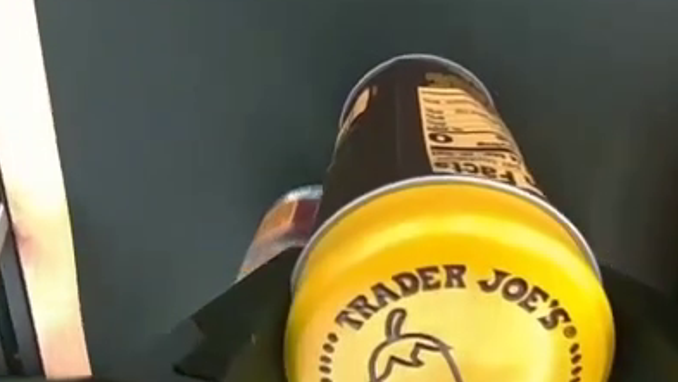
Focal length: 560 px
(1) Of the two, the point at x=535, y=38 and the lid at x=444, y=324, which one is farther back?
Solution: Ranking the point at x=535, y=38 and the lid at x=444, y=324 by depth, the farther comes out as the point at x=535, y=38.
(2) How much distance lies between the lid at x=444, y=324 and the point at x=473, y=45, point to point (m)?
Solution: The direct distance between the lid at x=444, y=324 and the point at x=473, y=45 works out to 0.109 m.
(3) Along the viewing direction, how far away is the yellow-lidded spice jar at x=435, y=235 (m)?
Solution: The estimated depth of the yellow-lidded spice jar at x=435, y=235 from the camera is 0.072 m.
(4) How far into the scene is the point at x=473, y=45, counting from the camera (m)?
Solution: The distance between the lens and the point at x=473, y=45 is 0.161 m.
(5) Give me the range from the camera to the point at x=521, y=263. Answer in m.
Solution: From the look of it, the point at x=521, y=263 is 0.071 m from the camera.
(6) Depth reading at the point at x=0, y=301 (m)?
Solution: Looking through the camera, the point at x=0, y=301 is about 0.214 m away.
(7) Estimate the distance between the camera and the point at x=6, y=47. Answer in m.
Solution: In this image, the depth of the point at x=6, y=47 is roughly 0.178 m.
